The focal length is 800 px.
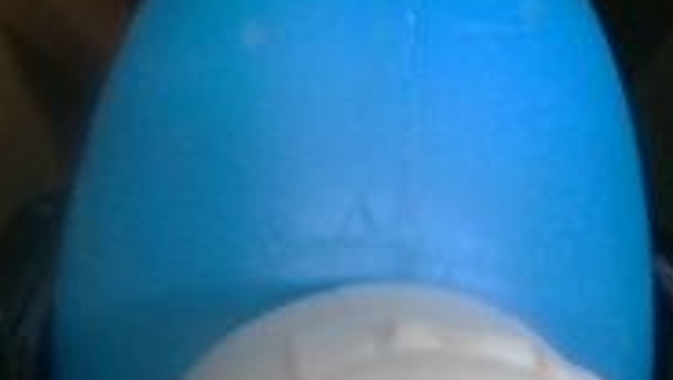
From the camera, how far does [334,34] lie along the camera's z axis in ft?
0.23

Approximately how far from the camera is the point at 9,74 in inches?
3.45

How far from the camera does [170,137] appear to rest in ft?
0.23

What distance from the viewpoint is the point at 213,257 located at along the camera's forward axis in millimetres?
67

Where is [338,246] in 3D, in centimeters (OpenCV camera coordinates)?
(0.0, 0.5, 6.7)

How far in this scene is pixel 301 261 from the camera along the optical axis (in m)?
0.07

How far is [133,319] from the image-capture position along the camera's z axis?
0.07m

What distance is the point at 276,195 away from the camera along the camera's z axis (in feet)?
0.22

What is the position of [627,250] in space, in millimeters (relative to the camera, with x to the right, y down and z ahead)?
(27, 6, 78)

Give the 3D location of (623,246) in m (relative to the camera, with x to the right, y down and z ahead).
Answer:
(0.026, 0.005, 0.078)

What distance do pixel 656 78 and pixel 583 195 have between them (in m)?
0.03

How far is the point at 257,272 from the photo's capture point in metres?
0.07

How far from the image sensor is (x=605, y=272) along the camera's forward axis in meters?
0.08
